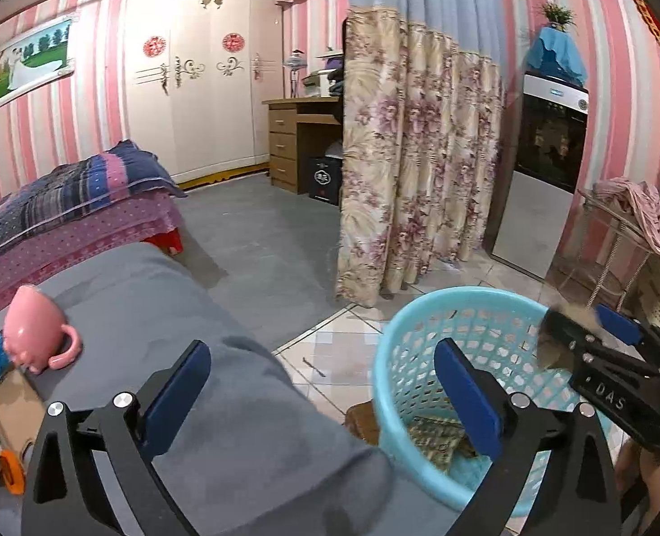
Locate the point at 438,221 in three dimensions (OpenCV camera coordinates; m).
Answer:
(0.401, -0.171, 0.964)

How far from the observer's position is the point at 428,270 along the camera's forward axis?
3.613 ft

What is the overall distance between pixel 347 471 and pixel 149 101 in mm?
2578

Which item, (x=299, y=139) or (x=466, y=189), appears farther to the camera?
(x=299, y=139)

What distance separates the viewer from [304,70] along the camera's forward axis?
2.020m

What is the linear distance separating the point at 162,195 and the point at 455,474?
1.189m

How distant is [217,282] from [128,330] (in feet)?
3.075

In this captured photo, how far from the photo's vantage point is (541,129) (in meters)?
0.903

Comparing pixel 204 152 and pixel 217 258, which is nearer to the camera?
pixel 217 258

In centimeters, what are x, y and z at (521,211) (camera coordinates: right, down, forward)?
(95.3, -27.6, 112.4)

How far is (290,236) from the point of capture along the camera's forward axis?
1.473m

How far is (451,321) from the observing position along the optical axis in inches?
11.68

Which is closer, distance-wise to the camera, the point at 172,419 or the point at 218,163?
the point at 172,419

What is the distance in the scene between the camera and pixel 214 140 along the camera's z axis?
2.208 meters

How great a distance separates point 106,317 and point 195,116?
2421 millimetres

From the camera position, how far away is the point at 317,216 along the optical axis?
5.594 ft

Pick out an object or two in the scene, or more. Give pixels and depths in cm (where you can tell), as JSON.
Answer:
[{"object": "basket", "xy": [411, 321], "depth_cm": 26.0}, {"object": "pink mug", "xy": [35, 330]}, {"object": "tan phone case", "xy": [15, 407]}, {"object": "grey-covered table", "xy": [240, 429], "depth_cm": 16.1}]

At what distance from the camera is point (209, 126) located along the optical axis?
211.2 centimetres
